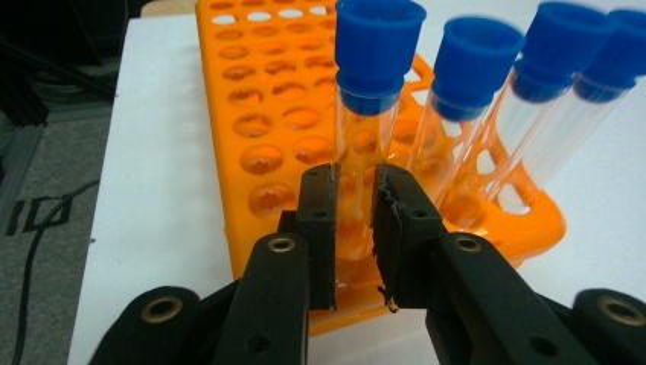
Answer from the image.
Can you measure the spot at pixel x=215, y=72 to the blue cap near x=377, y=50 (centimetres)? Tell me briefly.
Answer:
Roughly 14.4 centimetres.
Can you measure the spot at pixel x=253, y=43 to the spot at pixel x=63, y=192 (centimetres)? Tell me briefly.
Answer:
Roughly 104.7 centimetres.
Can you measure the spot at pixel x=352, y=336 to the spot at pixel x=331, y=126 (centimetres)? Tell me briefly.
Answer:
Roughly 9.3 centimetres.
